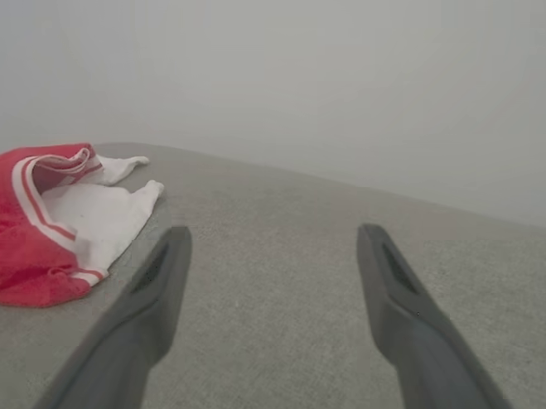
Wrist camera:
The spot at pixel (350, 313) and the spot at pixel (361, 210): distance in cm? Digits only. 11.1
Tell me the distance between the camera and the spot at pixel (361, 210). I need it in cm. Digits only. 33.9
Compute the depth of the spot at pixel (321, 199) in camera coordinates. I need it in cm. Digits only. 36.1
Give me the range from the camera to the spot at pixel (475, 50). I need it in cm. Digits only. 39.0
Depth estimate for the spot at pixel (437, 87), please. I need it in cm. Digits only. 42.6
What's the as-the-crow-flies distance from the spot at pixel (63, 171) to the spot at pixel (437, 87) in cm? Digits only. 37.7
